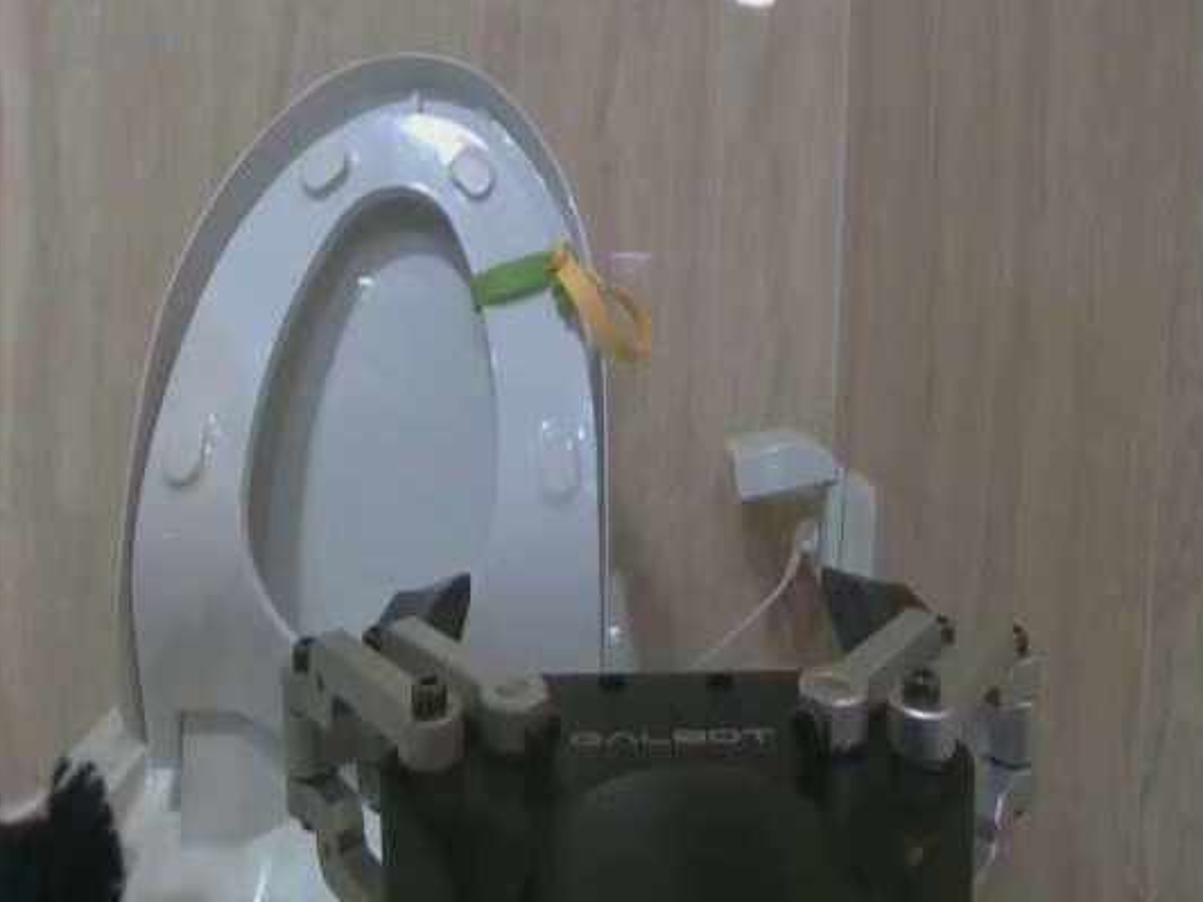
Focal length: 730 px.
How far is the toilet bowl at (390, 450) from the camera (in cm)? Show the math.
Physical size ≈ 38.5 cm
Opposite edges: (131, 466), (603, 438)
Size in pixels = √((603 − 131)² + (466 − 438)²) = 473 px
Distance = focal length × physical size ÷ size in pixels = 730 × 38.5 ÷ 473 = 59.4 cm
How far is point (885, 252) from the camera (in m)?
0.784
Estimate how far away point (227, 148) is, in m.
0.896
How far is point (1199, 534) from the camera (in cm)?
36.0
